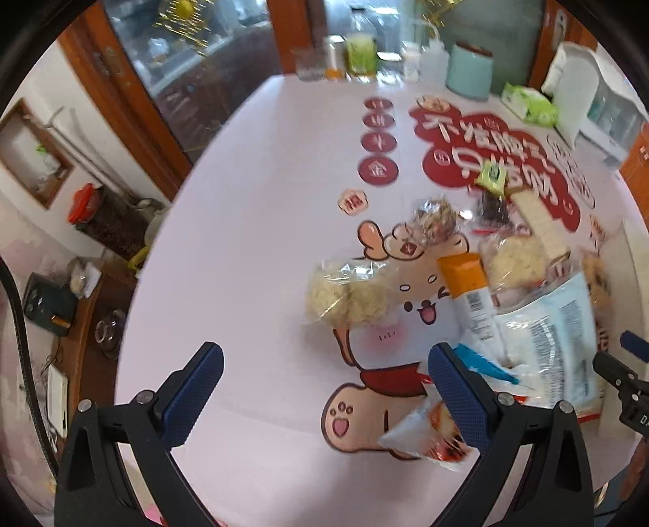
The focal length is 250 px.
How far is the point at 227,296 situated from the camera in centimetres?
24.9

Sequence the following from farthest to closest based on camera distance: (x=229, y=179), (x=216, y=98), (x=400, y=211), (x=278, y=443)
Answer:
(x=216, y=98) > (x=229, y=179) > (x=400, y=211) > (x=278, y=443)

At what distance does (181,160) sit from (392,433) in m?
1.142

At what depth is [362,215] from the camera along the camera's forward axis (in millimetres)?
269

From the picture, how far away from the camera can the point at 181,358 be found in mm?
227

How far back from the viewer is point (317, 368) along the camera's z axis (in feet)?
0.690

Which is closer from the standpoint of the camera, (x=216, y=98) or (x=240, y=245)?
(x=240, y=245)

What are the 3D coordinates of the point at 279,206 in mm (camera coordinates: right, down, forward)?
(-52, -82, 289)

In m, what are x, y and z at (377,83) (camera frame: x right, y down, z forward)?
(0.117, -0.411, 0.411)

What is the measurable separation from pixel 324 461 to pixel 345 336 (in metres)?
0.119

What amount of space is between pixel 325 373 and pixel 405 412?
3.13 inches

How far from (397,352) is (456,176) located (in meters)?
0.240

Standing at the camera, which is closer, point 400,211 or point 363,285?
point 363,285

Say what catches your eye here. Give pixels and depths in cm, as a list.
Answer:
- pink table [264,170]: 32.0 cm
- puffed-rice pack [349,292]: 20.1 cm
- red-and-white pack [422,434]: 15.1 cm

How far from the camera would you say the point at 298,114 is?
377 mm

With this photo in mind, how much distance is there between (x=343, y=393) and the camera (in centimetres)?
19.9

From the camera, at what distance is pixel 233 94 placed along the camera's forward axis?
1.004 metres

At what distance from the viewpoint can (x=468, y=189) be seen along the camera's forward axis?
27.0 centimetres
